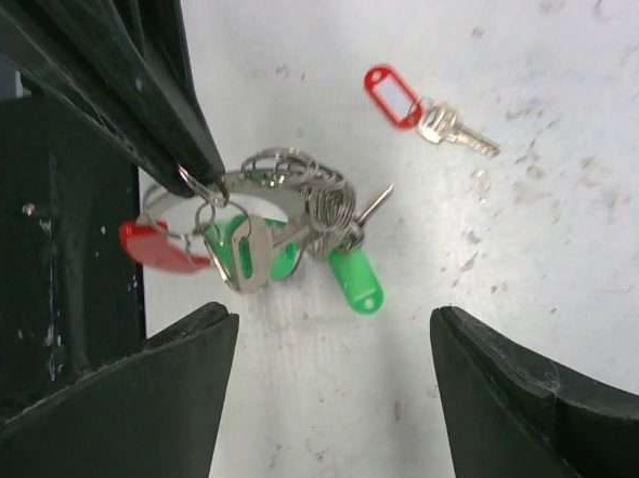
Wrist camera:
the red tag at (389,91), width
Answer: About 0.9 in across.
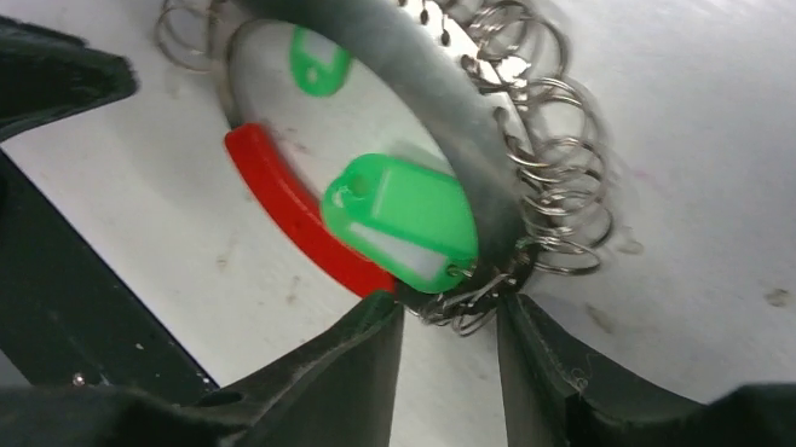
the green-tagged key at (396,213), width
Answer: About 1.8 in across.
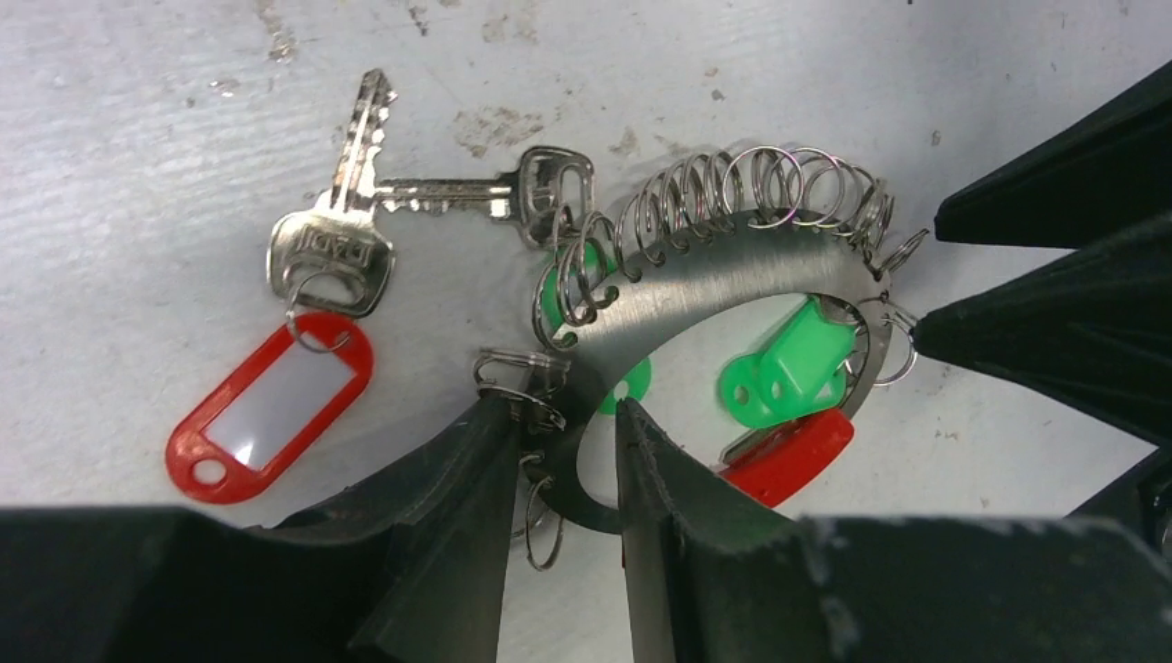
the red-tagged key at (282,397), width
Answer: About 0.9 in across.
